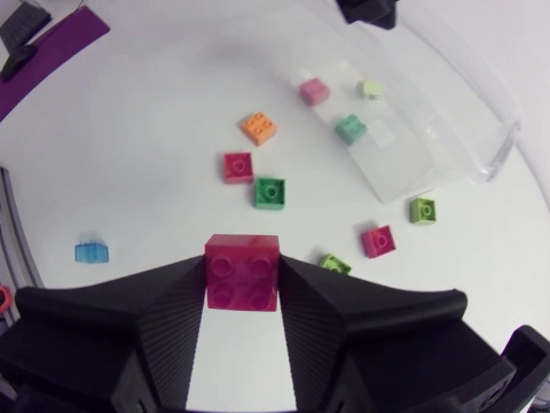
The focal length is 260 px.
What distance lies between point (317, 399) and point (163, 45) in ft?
1.65

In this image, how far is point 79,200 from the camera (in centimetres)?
27.7

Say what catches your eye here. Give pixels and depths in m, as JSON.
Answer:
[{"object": "container", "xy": [444, 137], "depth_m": 0.167}, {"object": "magenta brick", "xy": [241, 272], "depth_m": 0.099}]

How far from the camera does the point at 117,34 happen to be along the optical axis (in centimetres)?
37.0

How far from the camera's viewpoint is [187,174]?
304 mm

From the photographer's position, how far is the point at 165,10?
0.40m

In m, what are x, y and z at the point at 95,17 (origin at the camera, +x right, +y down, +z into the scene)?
(-0.414, -0.451, 0.386)

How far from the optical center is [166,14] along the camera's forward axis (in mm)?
396

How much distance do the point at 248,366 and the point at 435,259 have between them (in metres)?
0.28

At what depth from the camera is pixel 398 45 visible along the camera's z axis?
43.8 centimetres

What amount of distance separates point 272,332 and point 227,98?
1.015ft

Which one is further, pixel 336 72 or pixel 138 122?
pixel 138 122

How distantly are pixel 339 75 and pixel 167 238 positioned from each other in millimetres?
265

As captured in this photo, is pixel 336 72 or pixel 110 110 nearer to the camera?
pixel 336 72

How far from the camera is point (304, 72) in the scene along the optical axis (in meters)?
0.31

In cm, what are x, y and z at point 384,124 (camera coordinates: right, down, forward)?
(11.0, -7.9, 23.4)

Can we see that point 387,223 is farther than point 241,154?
Yes

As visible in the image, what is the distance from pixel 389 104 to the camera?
0.21 meters
